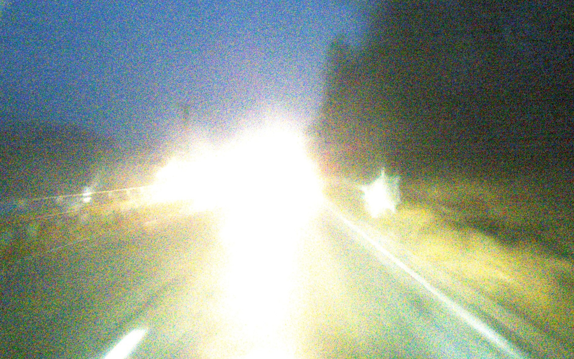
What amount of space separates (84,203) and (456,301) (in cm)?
1290

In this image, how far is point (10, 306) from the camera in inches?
249

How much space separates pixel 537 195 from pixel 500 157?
12.7ft

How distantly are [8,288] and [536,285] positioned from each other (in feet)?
22.6

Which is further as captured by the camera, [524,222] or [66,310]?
[524,222]

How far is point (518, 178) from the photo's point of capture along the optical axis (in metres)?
16.4

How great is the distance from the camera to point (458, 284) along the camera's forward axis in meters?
7.14

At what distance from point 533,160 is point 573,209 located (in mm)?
4883

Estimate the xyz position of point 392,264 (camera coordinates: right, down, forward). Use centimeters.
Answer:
(181, 138, 885)

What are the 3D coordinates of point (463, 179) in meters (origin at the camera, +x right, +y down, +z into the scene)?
(7.23, 0.00, 21.06)

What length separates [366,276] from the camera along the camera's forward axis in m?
7.68

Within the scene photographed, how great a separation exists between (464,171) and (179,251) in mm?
14356

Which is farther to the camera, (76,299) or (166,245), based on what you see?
(166,245)

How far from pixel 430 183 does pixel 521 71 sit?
9887 millimetres

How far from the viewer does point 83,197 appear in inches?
640

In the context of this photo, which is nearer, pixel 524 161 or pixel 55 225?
pixel 55 225

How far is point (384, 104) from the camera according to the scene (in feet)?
106

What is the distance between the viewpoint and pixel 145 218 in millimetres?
19263

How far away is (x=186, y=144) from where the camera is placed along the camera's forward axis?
140 feet

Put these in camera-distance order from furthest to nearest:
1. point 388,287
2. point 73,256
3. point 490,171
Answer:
1. point 490,171
2. point 73,256
3. point 388,287

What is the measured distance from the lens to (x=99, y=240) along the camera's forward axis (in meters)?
12.3

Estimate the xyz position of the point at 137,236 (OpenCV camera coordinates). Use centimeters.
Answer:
(-375, 135, 1313)

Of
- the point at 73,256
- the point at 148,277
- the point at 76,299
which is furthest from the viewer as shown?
the point at 73,256
